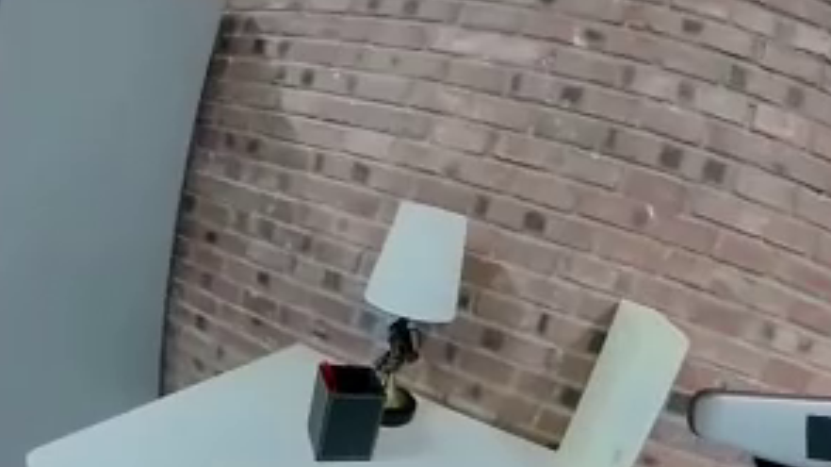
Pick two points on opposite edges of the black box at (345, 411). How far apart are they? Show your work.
Actual size: about 14.0 cm
Edges: (341, 459), (350, 366)
Size in the image = sqrt((350 - 341)^2 + (459 - 366)^2) = 93 px
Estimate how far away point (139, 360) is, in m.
0.948
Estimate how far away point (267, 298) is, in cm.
96.8
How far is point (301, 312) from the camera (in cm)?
94.4
